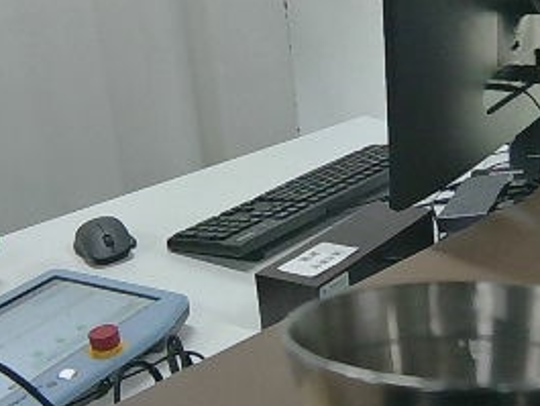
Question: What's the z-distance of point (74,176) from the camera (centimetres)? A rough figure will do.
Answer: 286 centimetres

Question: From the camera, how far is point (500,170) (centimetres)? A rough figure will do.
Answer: 131 centimetres

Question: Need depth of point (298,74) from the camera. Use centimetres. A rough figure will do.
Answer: 241 centimetres

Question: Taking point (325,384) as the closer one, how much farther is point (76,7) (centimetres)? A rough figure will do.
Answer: 262 centimetres

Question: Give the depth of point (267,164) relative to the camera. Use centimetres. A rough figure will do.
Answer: 157 centimetres

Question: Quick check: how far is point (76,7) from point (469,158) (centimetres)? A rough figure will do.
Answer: 197 centimetres

